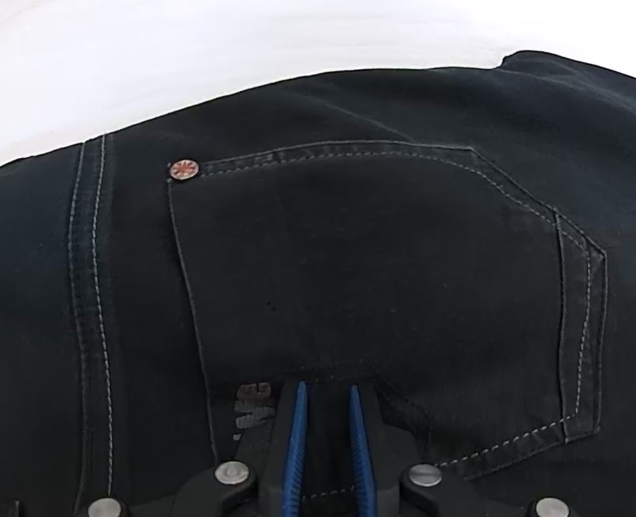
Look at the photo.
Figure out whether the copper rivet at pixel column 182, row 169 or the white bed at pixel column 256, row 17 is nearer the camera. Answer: Closer: the copper rivet
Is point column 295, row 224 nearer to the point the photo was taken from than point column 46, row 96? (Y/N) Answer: Y
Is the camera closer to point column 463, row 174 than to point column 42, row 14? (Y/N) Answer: Y
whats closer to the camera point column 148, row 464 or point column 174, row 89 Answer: Point column 148, row 464 is nearer the lens.
